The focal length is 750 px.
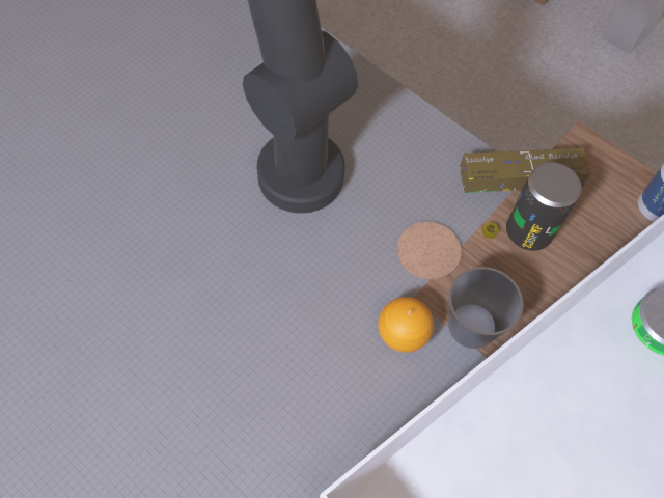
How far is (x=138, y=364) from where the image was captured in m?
0.919

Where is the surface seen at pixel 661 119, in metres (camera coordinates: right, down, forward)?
(0.915, -0.359, 2.072)

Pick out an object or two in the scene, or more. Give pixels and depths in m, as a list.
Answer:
- cup (482, 306): 0.962 m
- can (543, 205): 0.910 m
- coaster (429, 250): 1.000 m
- box (516, 167): 1.029 m

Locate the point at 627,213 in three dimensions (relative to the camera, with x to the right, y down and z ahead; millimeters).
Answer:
(413, -50, 1043)

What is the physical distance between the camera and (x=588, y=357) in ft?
3.076

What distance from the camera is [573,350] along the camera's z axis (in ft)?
3.089

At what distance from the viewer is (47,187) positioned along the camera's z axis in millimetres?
1033

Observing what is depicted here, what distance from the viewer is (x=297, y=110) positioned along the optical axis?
0.832 m

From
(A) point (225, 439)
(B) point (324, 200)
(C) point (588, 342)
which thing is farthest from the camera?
(B) point (324, 200)

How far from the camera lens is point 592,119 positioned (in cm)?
206.4

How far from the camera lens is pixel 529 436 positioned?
889 millimetres

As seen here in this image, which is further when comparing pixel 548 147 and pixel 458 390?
pixel 548 147

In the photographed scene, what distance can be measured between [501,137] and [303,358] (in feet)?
4.203

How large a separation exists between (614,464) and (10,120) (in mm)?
934

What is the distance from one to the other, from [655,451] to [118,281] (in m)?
0.695

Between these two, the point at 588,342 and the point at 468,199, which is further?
the point at 468,199

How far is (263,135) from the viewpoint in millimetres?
1086

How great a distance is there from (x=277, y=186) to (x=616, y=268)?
459 mm
